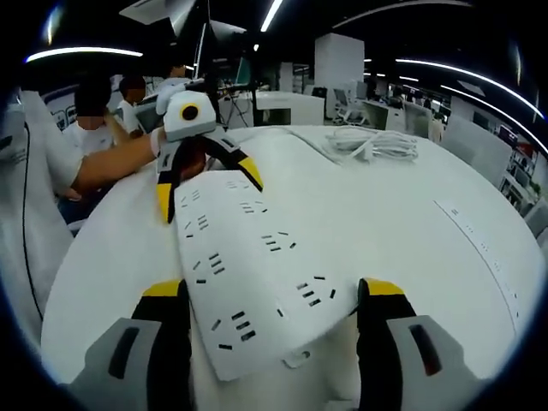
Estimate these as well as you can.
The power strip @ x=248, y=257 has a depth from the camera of 11cm.
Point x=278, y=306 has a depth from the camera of 8cm.
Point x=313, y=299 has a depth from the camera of 9cm.
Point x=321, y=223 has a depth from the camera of 18cm.
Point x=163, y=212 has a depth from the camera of 18cm.
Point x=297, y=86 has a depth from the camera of 418cm.
